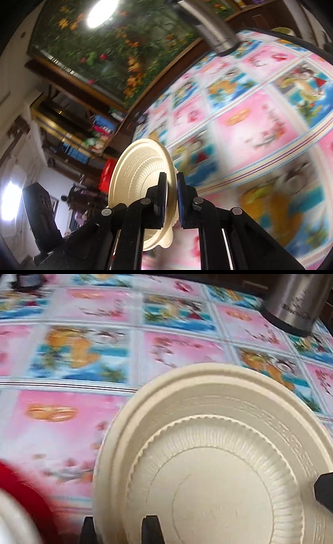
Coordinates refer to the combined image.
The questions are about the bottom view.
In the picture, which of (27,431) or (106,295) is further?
(106,295)

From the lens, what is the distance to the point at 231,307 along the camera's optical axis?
56.7 centimetres

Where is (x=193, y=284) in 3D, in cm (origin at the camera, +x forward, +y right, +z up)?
(61.4, 6.9, 28.3)

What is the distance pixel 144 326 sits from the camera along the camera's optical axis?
1.447 ft

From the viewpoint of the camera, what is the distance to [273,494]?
173 mm

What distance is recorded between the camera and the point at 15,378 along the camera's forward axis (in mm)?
315

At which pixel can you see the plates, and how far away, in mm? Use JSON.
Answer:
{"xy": [221, 481], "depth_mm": 173}

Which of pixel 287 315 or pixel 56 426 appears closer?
pixel 56 426

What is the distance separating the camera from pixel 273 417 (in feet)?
0.596

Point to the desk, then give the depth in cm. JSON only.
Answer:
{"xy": [87, 354], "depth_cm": 36.6}

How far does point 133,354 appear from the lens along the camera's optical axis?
38.5 cm

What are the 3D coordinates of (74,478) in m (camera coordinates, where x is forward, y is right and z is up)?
(0.242, -0.081, -0.062)

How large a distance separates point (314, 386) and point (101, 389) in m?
0.341

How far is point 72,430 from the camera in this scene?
10.96 inches

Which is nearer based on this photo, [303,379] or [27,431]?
[27,431]

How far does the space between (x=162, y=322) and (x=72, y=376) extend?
0.193 meters

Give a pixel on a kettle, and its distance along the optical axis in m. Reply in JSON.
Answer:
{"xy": [306, 279], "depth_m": 0.474}

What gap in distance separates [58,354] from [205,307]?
12.07 inches

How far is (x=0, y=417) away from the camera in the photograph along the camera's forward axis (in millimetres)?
271

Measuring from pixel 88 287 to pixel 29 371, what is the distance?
277mm
